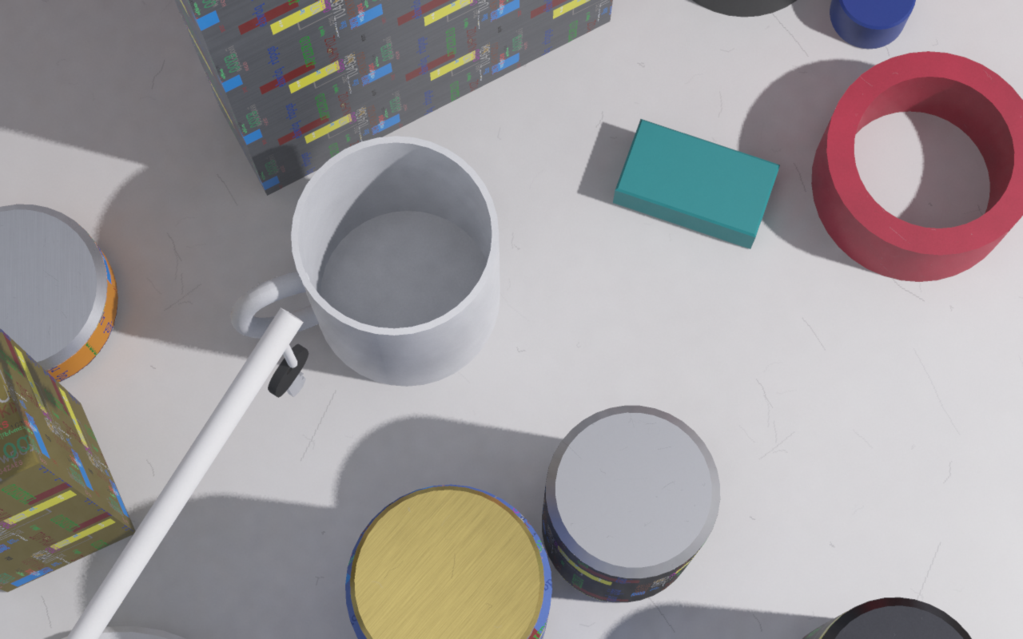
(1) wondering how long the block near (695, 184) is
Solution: 7.1 centimeters.
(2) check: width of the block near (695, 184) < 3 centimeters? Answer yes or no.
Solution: no
